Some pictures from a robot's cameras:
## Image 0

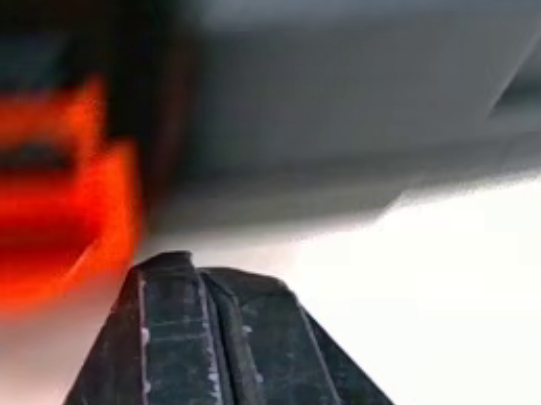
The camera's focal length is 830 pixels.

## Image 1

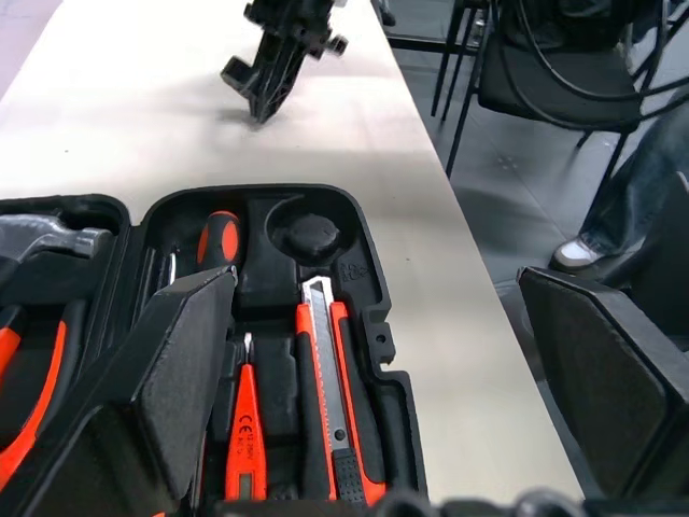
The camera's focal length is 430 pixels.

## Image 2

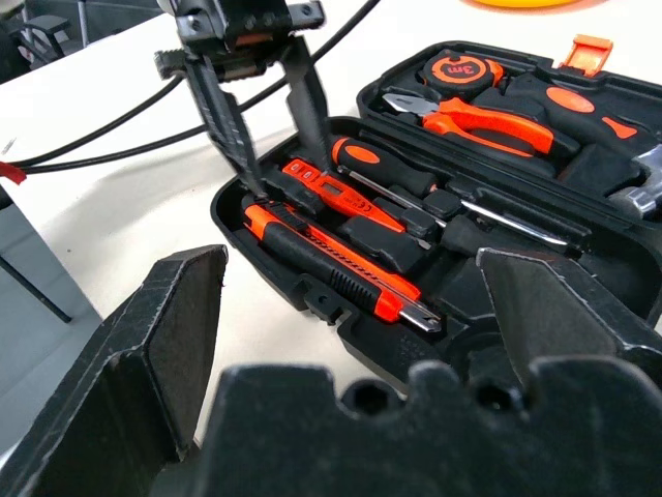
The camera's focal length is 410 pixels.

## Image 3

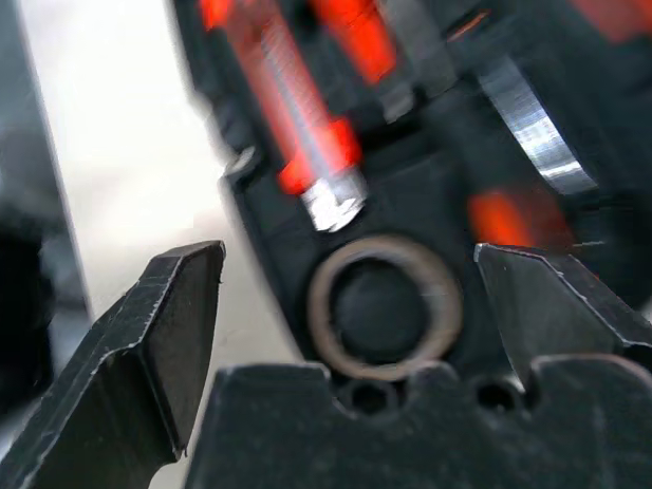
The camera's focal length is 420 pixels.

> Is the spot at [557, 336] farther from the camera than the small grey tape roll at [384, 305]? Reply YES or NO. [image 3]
NO
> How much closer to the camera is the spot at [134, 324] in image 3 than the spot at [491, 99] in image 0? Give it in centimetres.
3.0cm
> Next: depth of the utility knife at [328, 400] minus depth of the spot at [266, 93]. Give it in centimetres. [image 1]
about -13.8cm
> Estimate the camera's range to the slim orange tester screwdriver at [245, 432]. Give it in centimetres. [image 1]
about 19.1cm
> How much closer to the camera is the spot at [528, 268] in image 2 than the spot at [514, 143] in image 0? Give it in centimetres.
2.2cm
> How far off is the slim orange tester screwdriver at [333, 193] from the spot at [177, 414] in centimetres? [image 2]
about 21.5cm
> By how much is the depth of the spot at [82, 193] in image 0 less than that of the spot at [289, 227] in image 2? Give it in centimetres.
17.1cm
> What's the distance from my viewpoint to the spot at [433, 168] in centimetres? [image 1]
about 35.2cm
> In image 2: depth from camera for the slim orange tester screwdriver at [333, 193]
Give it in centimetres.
about 27.0cm
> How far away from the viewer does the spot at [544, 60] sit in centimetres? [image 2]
about 32.1cm
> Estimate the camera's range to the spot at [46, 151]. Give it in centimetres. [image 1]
about 31.1cm
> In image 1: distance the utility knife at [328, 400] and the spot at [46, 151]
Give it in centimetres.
about 27.8cm
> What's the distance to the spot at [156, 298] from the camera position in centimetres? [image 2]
about 6.6cm
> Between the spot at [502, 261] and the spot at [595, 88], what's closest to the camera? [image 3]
the spot at [502, 261]
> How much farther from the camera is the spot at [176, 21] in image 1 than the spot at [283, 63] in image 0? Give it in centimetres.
37.3cm
